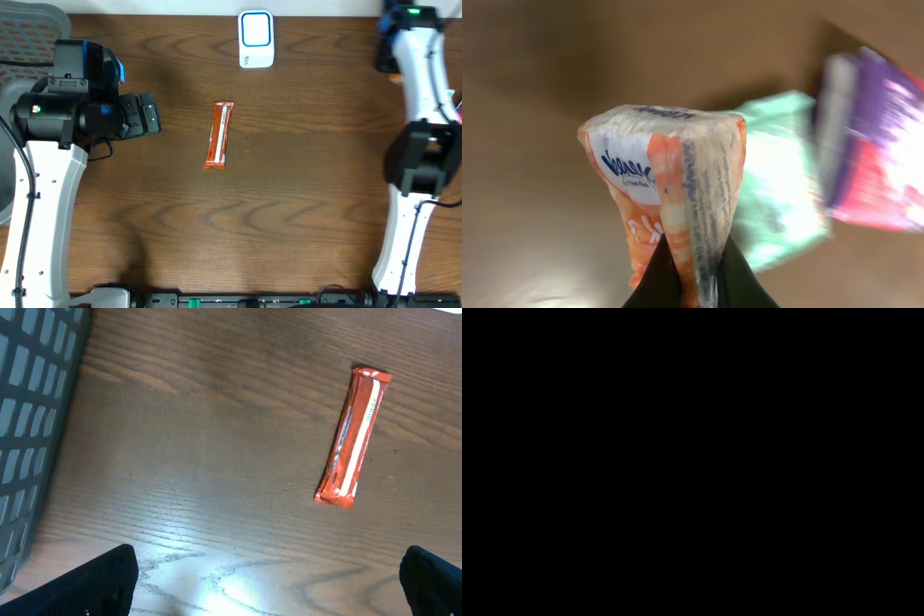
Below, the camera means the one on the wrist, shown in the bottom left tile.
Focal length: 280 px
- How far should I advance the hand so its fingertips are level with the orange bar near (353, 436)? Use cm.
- About 25.3 cm along the axis.
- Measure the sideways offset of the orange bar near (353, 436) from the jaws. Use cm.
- 10.8 cm to the right to line up with the orange bar near (353, 436).
